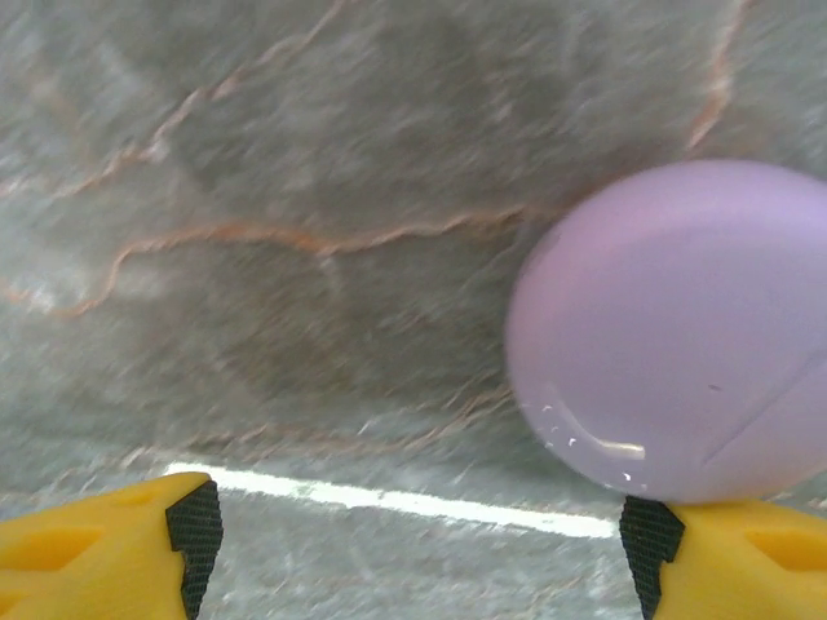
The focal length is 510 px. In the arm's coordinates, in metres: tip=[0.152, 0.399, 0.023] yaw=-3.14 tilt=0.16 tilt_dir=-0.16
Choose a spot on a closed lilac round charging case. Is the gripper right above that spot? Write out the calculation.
Closed lilac round charging case: pixel (679, 330)
Where the gripper would land: (426, 470)
Gap right in the image ≈ 0.034 m
Gap up in the image ≈ 0.041 m
Image right, in the arm's axes = (cos(yaw), sin(yaw)) = (cos(-3.14), sin(-3.14)) = (-1.000, -0.002)
Image up, in the arm's axes = (-sin(yaw), cos(yaw)) = (0.002, -1.000)
Move = gap right · image right + gap up · image up = 0.034 · (-1.000, -0.002) + 0.041 · (0.002, -1.000) = (-0.034, -0.041) m
Goal = tip + move = (0.152, 0.399) + (-0.034, -0.041) = (0.118, 0.358) m
Length of the move = √((-0.034)² + (-0.041)²) = 0.053 m
Lined up (within 0.02 m)? 0.053 ≥ 0.02, so no
